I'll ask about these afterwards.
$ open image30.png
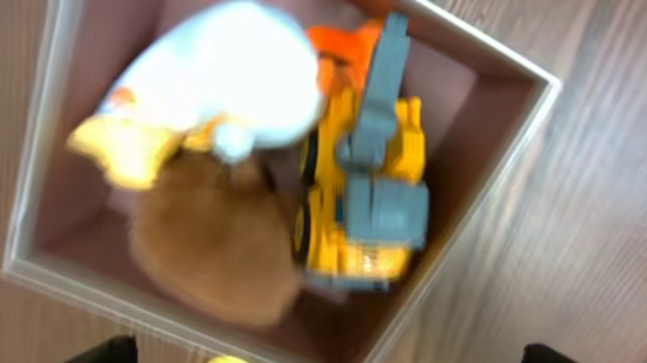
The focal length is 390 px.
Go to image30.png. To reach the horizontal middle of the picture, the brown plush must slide right.
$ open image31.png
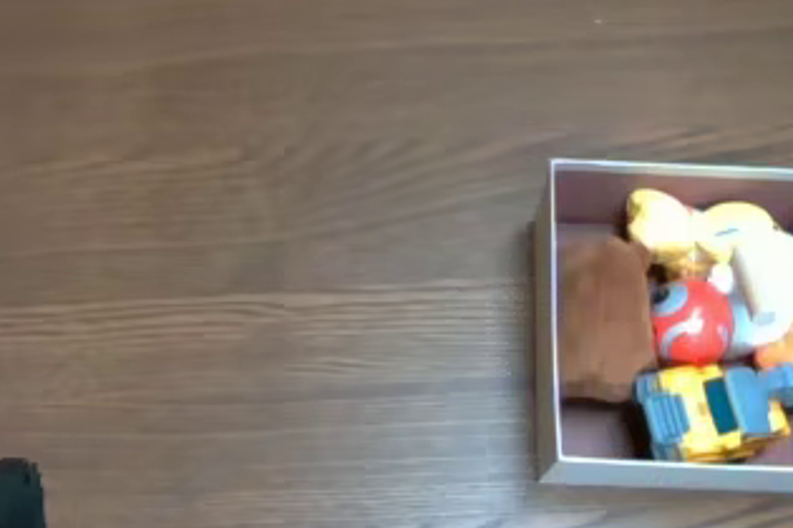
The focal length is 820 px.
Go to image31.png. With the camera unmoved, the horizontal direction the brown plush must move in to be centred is left.
